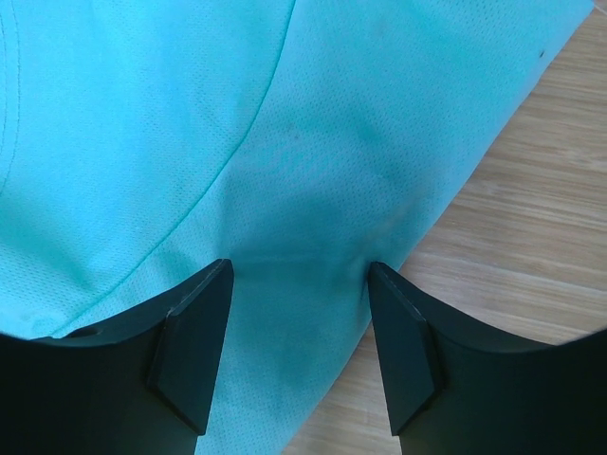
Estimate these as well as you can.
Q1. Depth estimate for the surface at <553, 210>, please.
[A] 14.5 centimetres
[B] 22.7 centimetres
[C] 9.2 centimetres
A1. A

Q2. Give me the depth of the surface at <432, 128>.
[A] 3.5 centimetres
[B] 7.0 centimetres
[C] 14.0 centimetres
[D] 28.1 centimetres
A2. C

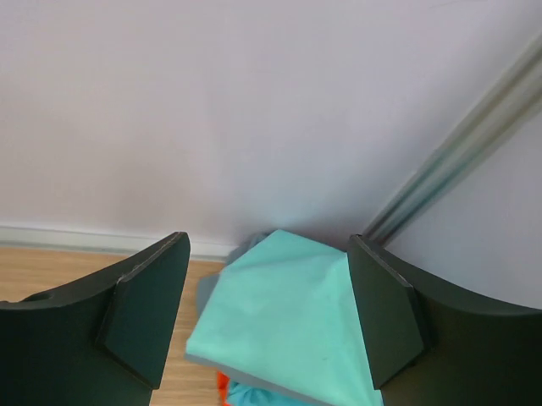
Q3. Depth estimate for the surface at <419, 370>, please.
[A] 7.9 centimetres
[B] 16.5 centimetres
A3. A

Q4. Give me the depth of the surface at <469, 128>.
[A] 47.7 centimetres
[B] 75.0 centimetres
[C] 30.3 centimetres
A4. C

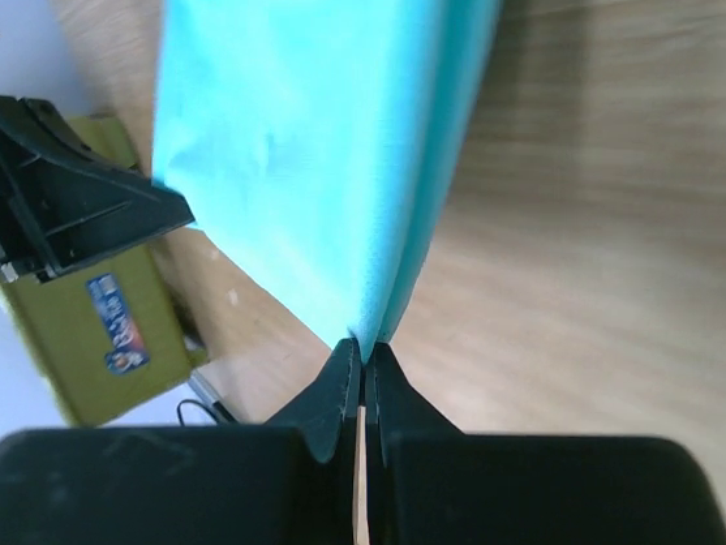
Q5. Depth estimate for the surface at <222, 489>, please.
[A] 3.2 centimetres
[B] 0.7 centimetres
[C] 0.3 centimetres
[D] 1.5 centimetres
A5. A

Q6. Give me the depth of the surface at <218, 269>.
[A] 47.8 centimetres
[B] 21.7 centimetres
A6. A

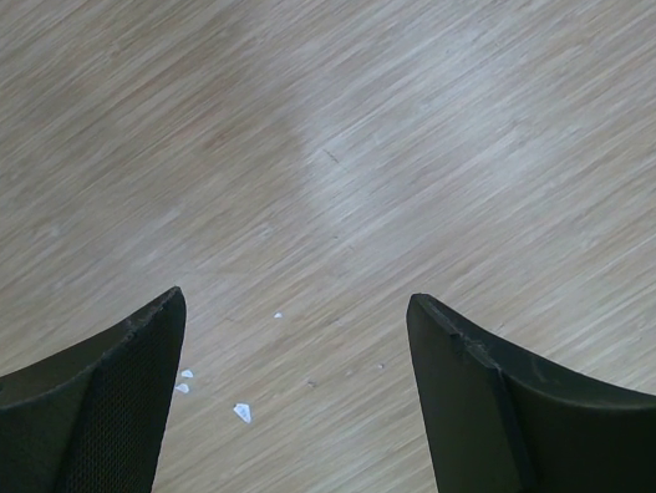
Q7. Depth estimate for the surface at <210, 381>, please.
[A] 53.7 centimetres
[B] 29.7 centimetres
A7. B

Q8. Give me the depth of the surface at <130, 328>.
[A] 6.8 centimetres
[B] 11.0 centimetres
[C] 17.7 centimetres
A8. B

